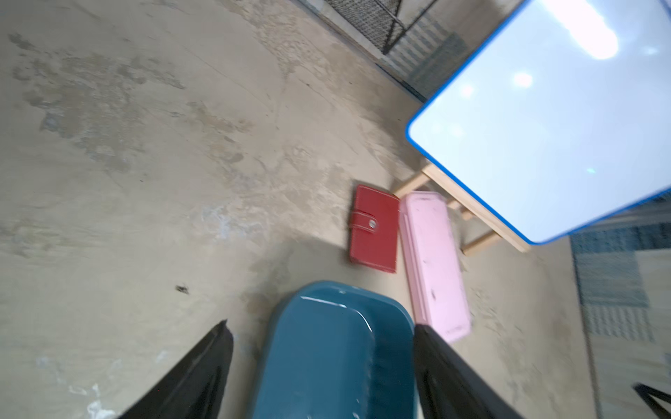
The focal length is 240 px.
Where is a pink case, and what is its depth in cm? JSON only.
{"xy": [430, 249], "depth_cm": 33.3}
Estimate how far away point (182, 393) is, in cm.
6.4
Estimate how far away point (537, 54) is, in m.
0.22
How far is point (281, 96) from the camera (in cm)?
32.0
